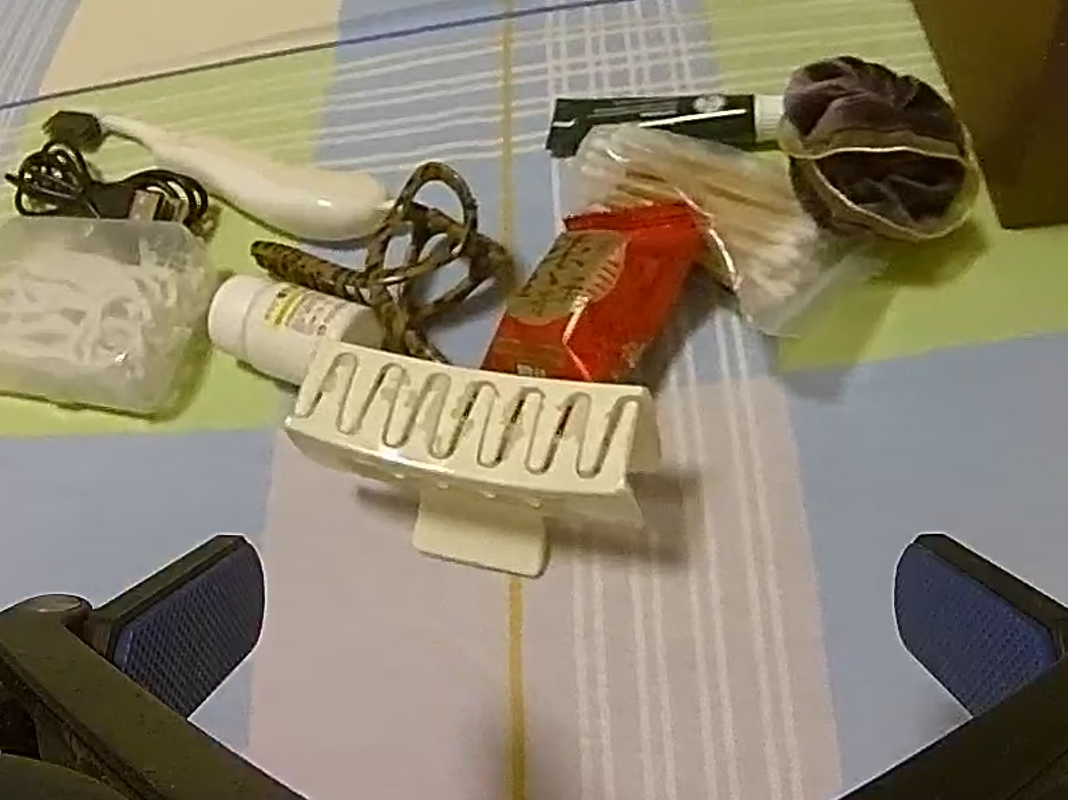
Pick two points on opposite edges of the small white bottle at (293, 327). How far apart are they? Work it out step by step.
Actual size ≈ 2.7 cm
Endpoints: (278, 381), (304, 290)
Size in the image = √((304 - 278)² + (381 - 290)²) = 95 px
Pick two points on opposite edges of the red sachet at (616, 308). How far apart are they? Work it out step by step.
Actual size ≈ 3.7 cm
Endpoints: (544, 256), (658, 338)
Size in the image = √((658 - 544)² + (338 - 256)²) = 140 px
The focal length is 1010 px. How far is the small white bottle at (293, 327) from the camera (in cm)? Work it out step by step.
Distance from the camera = focal length · actual size / size in the image = 1010 · 2.7 / 95 = 28.7 cm
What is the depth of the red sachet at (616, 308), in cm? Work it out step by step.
Distance from the camera = focal length · actual size / size in the image = 1010 · 3.7 / 140 = 26.7 cm
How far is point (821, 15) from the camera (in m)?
0.353
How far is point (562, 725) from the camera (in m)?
0.224
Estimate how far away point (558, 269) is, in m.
0.263
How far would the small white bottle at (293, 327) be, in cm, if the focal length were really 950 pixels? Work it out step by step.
Distance from the camera = focal length · actual size / size in the image = 950 · 2.7 / 95 = 27.0 cm
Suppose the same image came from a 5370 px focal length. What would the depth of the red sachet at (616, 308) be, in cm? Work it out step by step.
Distance from the camera = focal length · actual size / size in the image = 5370 · 3.7 / 140 = 141.9 cm
